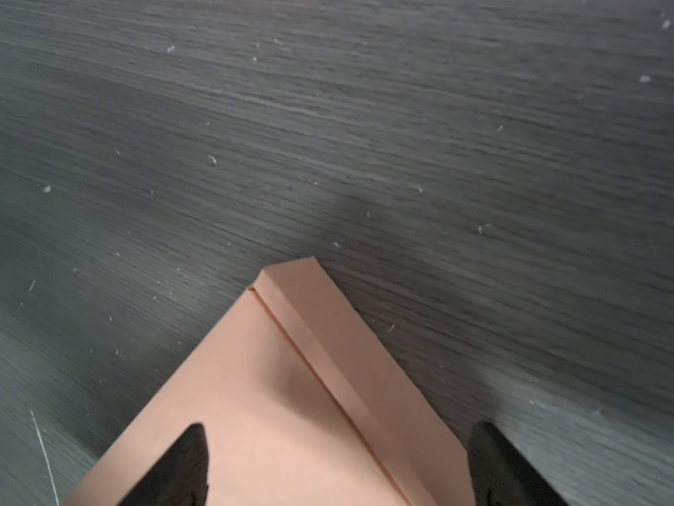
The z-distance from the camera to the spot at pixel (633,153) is 11cm.
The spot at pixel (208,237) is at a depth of 17cm.
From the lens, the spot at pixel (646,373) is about 11cm away.
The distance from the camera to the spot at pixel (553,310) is 12cm.
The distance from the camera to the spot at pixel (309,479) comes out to 11cm.
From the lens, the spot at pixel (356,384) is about 11cm away.
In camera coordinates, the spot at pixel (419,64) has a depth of 13cm.
